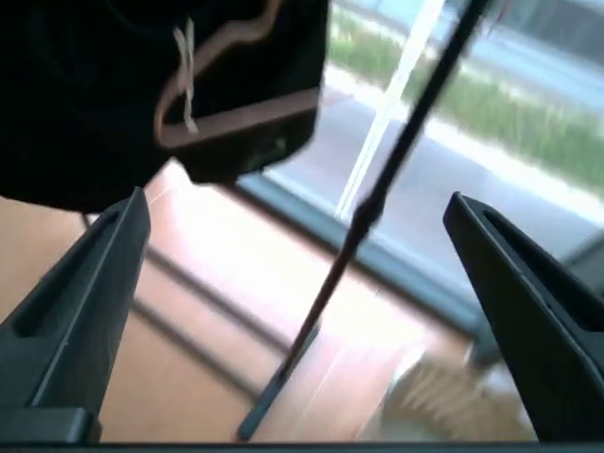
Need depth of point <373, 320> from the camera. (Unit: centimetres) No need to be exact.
About 131 cm.
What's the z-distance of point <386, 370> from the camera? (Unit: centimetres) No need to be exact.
Estimated at 125 cm.
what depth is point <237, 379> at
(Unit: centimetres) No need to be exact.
About 118 cm.
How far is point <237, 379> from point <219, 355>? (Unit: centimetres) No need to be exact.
Approximately 9 cm.
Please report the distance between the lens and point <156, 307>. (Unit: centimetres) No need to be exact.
Looks like 122 cm.
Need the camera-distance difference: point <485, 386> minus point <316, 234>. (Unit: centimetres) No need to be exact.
Estimated -27 cm.
